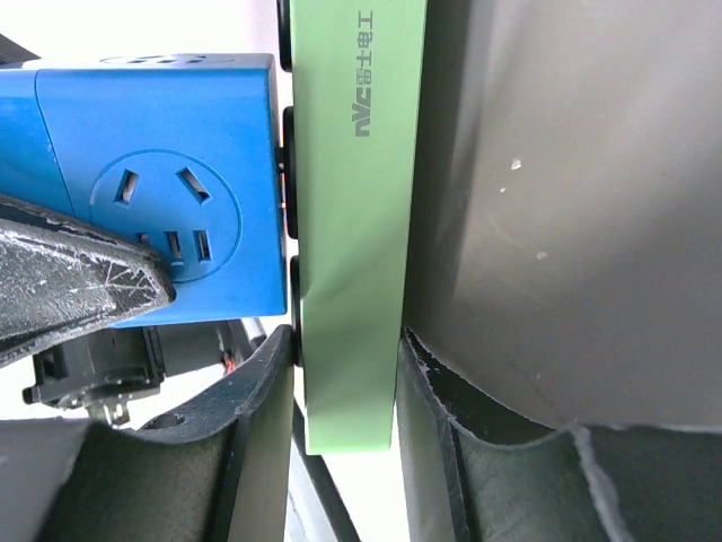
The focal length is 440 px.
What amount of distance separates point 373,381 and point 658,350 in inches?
3.12

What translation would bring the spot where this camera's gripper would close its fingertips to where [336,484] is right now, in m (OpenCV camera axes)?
(-0.010, 0.103, 0.108)

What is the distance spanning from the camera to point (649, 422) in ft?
0.277

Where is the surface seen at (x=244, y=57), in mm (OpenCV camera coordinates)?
(-27, -51, 103)

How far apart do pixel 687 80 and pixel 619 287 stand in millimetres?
36

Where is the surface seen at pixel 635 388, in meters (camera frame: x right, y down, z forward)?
(0.054, 0.022, 0.085)

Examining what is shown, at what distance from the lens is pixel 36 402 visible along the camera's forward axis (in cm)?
32.4

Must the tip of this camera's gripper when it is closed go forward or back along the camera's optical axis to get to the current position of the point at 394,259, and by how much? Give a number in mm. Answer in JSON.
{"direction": "back", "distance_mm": 28}

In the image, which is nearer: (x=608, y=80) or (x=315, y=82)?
(x=608, y=80)

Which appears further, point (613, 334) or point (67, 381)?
point (67, 381)

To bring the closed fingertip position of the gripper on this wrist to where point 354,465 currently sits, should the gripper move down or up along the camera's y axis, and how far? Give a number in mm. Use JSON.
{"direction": "down", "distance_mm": 77}

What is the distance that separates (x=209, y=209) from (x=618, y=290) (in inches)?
3.40

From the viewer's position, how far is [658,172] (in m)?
0.074

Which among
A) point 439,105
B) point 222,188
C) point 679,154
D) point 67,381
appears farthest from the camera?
point 67,381

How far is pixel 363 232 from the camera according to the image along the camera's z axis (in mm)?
117

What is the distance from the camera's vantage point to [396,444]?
0.178 meters

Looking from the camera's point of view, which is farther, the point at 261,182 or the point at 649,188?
the point at 261,182

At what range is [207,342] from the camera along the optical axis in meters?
0.399

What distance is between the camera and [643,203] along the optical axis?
7.7 centimetres

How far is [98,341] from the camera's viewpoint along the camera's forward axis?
34.4 centimetres

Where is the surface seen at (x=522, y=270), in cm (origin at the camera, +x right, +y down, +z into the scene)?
(3.8, -0.1, 10.4)

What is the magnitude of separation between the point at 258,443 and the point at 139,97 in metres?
0.070

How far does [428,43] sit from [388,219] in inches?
1.90

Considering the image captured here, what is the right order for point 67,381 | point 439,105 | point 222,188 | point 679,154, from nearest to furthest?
point 679,154 < point 222,188 < point 439,105 < point 67,381

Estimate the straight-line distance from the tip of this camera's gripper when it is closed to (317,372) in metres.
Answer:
0.019

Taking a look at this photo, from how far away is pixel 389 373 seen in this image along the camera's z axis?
0.450ft
